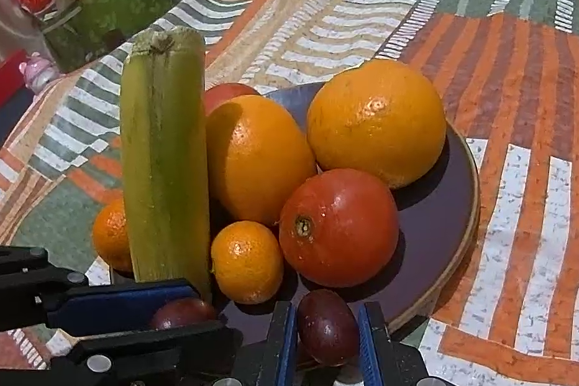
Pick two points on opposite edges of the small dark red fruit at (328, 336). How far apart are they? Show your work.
True size ≈ 2.6 cm
Opposite edges: (318, 289), (335, 365)
Size in the image = sqrt((335 - 318)^2 + (365 - 289)^2) = 78 px
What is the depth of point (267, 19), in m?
0.342
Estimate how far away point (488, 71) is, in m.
0.225
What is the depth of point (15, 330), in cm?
18.2
